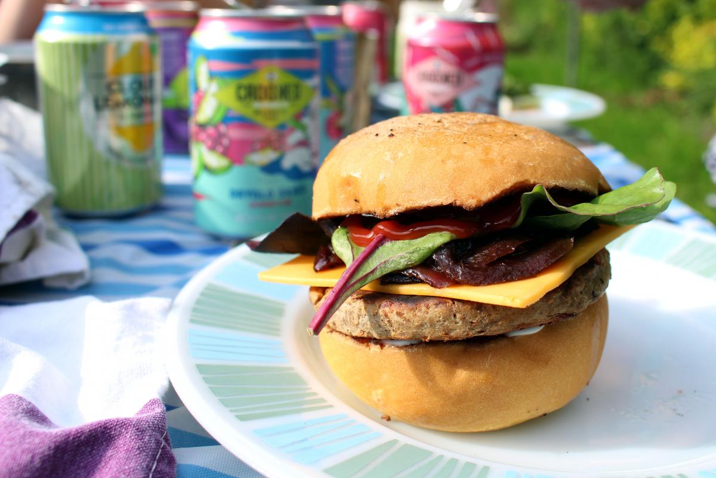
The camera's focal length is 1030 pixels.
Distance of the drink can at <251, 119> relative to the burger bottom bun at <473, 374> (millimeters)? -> Roughly 207 mm in a straight line.
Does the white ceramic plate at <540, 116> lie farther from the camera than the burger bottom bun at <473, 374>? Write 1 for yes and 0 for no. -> 1
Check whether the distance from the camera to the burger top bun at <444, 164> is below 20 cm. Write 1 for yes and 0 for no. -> 0
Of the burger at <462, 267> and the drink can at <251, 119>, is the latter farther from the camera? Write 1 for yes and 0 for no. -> 1
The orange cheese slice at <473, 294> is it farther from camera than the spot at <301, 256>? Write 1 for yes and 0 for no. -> 0
